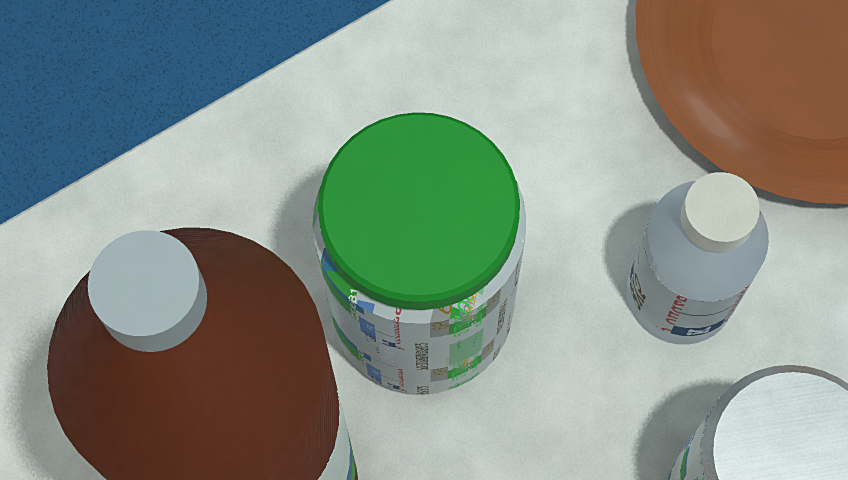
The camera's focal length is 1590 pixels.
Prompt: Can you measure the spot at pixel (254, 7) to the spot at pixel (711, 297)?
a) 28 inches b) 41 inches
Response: b) 41 inches

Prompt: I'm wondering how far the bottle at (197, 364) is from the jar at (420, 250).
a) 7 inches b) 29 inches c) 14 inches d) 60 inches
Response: a) 7 inches

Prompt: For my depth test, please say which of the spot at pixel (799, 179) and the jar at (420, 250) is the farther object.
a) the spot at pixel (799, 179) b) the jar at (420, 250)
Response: a) the spot at pixel (799, 179)

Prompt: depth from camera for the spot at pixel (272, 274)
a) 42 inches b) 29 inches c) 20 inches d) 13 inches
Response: c) 20 inches

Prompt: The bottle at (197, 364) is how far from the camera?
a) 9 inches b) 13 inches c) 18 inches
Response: c) 18 inches

